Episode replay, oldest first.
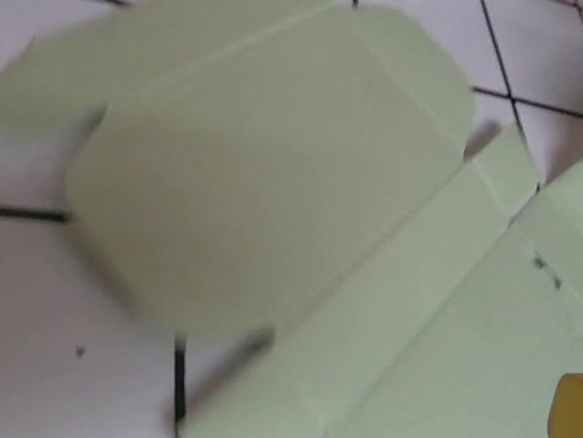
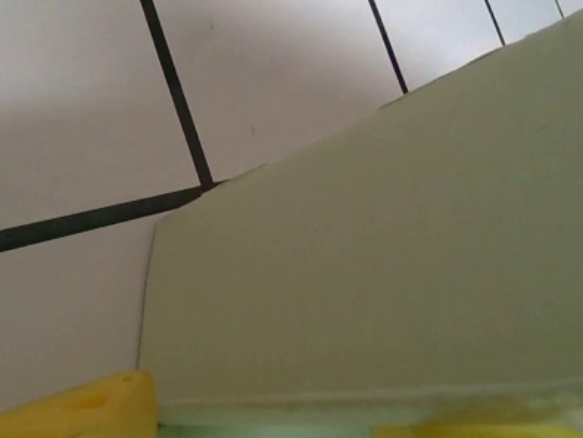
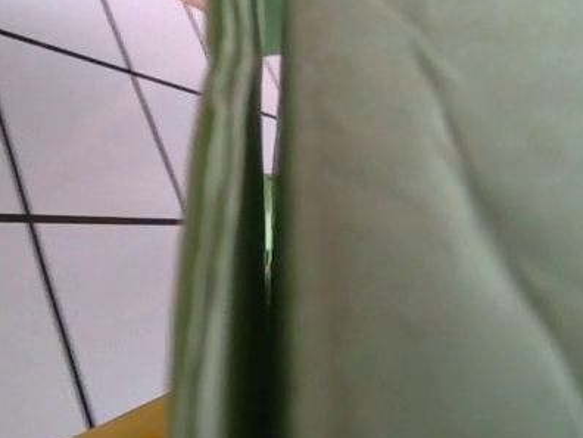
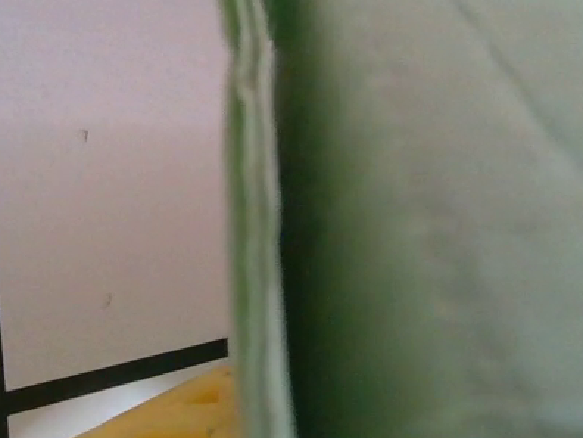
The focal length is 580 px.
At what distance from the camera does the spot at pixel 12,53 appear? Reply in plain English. Maybe 9.3 centimeters.
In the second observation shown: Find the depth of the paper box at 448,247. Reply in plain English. Depth: 6.8 centimeters.
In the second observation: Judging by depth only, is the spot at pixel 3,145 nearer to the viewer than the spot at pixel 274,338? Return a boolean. false
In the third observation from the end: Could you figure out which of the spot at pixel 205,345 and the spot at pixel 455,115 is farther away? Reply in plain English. Looks like the spot at pixel 205,345.
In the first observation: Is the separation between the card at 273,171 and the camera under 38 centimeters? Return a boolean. true
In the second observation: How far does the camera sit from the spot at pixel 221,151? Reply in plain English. The depth is 14.6 centimeters.
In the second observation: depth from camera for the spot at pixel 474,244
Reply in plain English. Its depth is about 6.6 centimeters.
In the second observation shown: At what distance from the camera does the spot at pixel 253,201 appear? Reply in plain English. About 9.9 centimeters.
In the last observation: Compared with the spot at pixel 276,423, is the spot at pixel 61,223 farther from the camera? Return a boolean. true
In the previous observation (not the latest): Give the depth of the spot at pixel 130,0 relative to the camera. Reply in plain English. Depth: 37.8 centimeters.
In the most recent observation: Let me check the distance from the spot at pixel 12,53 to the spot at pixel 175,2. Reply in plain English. roughly 3.4 centimeters
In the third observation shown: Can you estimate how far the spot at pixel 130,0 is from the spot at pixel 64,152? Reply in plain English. roughly 16.6 centimeters
